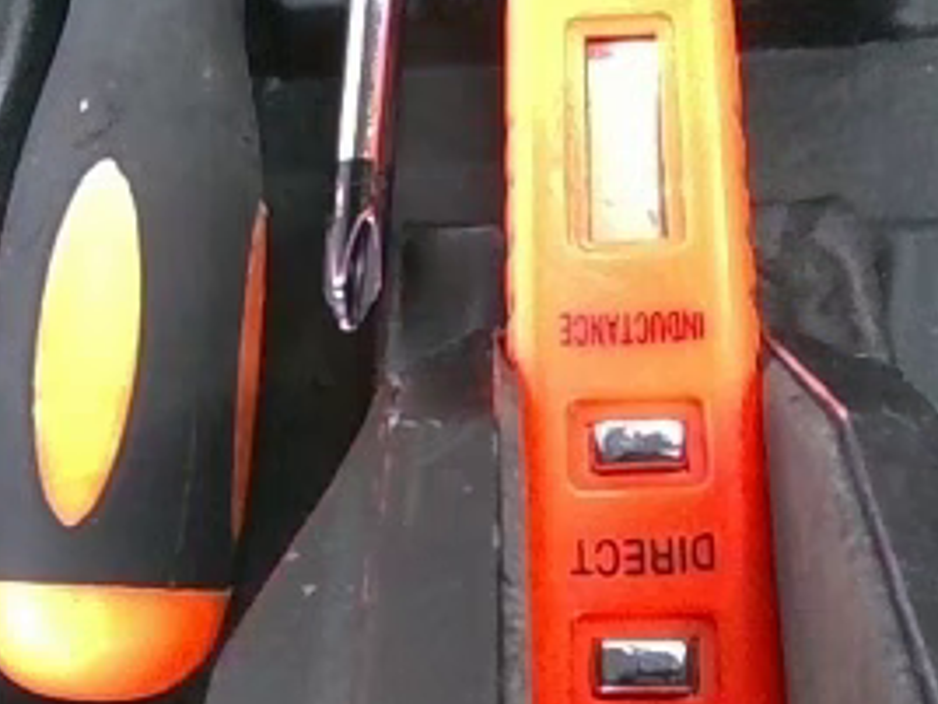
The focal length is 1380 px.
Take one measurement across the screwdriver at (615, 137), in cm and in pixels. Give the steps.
Real span ≈ 1.6 cm
Edges: (510, 144), (740, 129)
Span in the image = √((740 - 510)² + (144 - 129)²) = 230 px
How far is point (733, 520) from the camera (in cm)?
8.8
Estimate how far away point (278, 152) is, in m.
0.134
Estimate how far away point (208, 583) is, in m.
0.119
